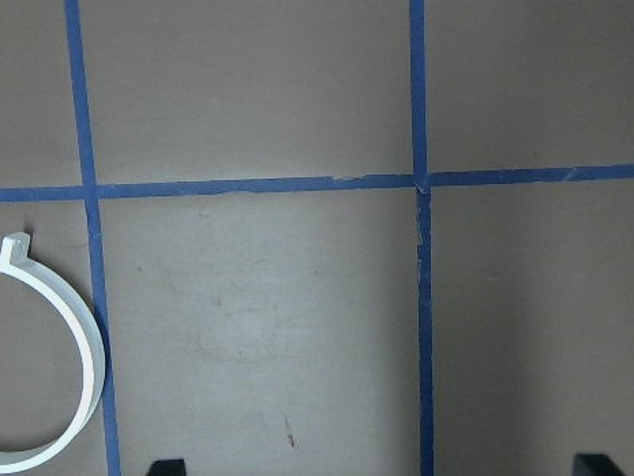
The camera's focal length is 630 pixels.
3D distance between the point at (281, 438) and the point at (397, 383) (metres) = 0.098
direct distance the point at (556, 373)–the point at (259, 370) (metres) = 0.221
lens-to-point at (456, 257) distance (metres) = 0.457
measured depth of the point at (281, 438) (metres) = 0.483
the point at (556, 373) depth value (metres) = 0.465
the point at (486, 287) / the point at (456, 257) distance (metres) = 0.031
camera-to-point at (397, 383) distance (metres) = 0.472
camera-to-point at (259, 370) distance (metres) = 0.477
